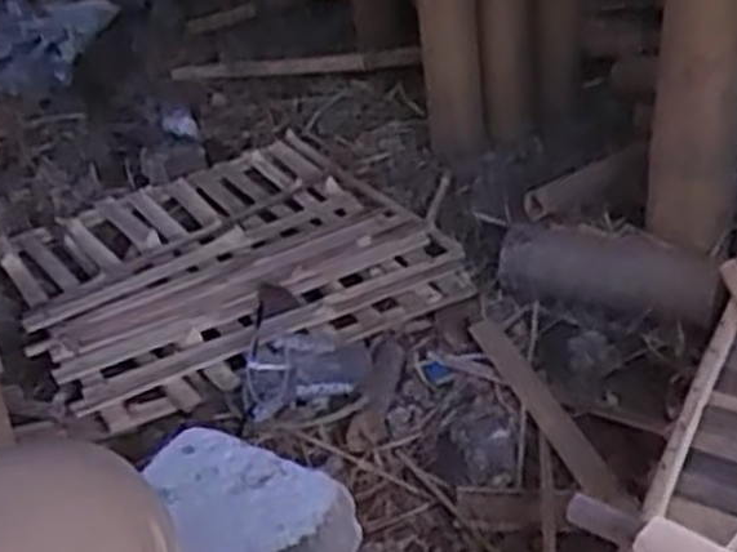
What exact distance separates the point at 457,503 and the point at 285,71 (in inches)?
37.22

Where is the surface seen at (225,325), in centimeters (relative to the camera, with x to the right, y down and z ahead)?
(-16.9, 5.9, 120.8)

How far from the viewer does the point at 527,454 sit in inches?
41.66

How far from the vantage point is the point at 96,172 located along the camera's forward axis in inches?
59.90

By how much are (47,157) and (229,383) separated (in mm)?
604

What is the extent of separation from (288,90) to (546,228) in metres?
0.621

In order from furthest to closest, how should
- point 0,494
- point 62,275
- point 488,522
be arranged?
point 62,275, point 488,522, point 0,494

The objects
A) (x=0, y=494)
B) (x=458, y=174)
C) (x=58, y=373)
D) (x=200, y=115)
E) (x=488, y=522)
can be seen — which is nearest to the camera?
(x=0, y=494)

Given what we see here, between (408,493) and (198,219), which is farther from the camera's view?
(198,219)

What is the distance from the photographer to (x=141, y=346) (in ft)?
3.888

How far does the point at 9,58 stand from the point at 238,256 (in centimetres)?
69.0

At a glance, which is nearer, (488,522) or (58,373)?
(488,522)

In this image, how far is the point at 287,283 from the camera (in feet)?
4.207

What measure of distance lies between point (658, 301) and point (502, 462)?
0.303 metres

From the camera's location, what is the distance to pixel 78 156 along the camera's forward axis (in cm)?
154.6

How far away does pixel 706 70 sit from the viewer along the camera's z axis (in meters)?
1.137

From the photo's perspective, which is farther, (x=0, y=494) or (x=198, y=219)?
(x=198, y=219)

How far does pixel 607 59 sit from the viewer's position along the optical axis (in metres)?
1.551

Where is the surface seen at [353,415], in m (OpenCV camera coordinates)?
(-0.017, 0.150, 1.105)

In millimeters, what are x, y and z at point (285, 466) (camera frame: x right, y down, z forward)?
(-74, 171, 920)

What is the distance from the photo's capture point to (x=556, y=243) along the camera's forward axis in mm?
1263

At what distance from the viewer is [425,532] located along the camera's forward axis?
3.335 feet

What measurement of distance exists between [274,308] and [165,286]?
0.155 m
